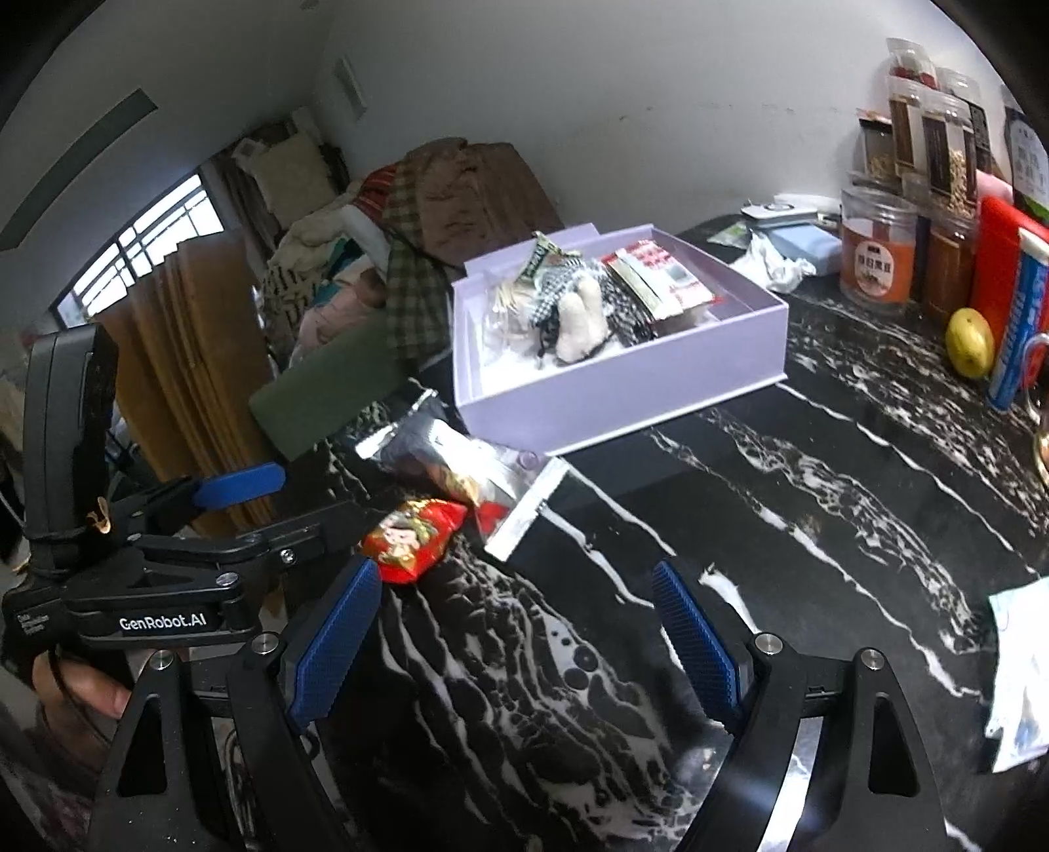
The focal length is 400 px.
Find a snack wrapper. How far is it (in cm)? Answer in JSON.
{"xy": [410, 539], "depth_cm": 20.2}
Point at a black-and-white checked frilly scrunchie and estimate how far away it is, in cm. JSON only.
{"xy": [628, 318], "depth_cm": 30.2}
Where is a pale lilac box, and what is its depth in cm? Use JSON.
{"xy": [595, 400], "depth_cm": 23.5}
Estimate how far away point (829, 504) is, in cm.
16.8
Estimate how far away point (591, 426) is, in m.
0.248
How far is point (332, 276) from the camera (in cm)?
156.7
